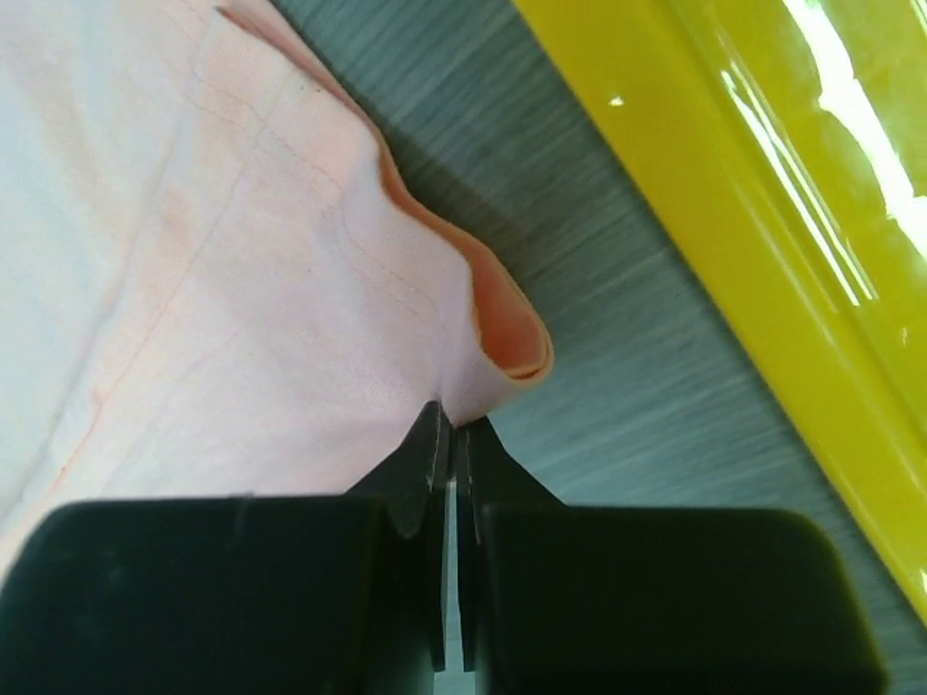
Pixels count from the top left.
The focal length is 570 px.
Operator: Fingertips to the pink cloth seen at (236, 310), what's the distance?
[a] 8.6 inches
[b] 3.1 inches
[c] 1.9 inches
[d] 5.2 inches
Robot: [b]
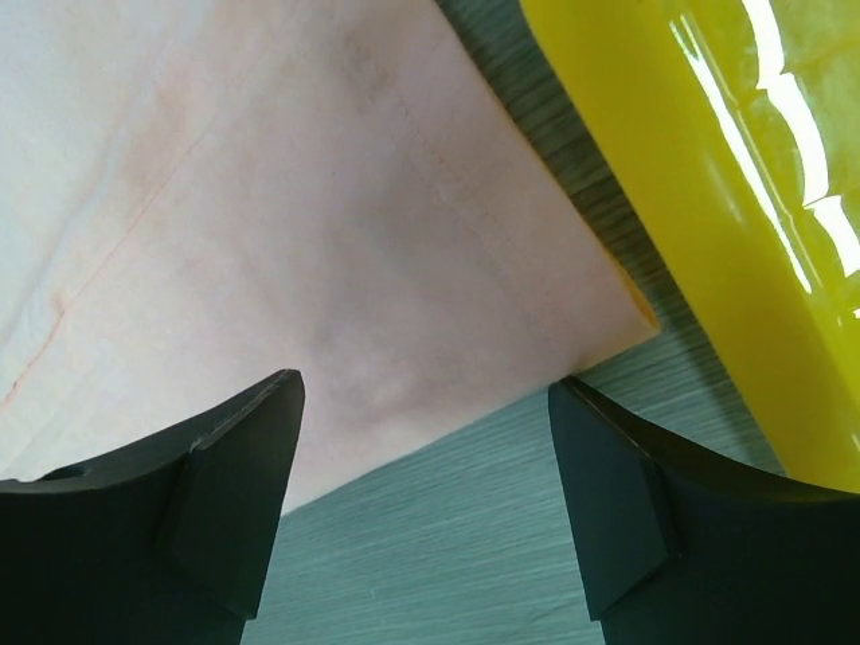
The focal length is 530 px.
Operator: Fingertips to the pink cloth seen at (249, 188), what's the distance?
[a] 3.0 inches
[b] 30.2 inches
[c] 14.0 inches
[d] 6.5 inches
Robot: [a]
